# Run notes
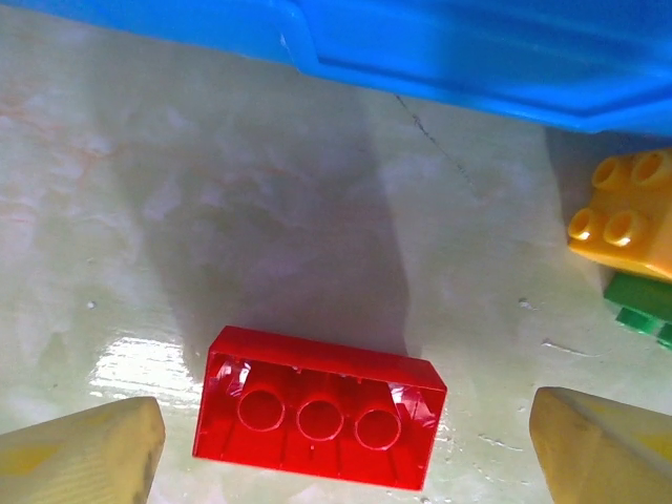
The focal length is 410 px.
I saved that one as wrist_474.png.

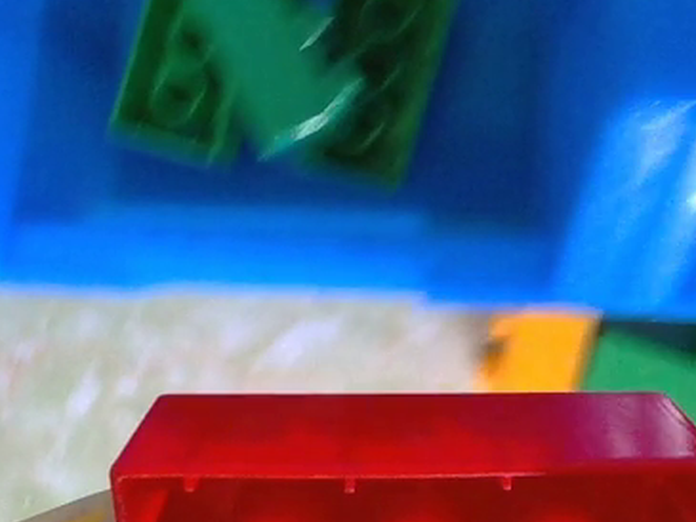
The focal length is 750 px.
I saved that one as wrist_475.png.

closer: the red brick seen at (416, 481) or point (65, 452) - The red brick seen at (416, 481).
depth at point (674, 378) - 185 millimetres.
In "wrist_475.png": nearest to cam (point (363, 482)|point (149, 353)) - Point (363, 482).
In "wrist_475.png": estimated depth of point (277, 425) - 77 millimetres.
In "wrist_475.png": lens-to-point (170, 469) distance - 70 millimetres.
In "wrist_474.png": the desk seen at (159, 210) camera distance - 122 millimetres.
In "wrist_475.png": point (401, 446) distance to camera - 74 millimetres.
